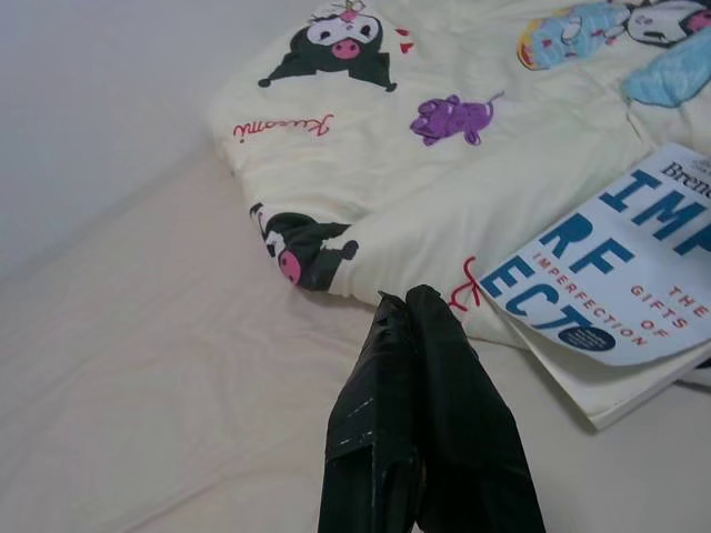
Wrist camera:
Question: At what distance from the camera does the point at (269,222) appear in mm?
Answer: 542 millimetres

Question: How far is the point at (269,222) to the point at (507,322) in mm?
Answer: 298 millimetres

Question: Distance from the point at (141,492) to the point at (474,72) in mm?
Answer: 626 millimetres

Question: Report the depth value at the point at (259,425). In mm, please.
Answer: 452 millimetres

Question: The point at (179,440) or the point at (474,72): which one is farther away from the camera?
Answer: the point at (474,72)

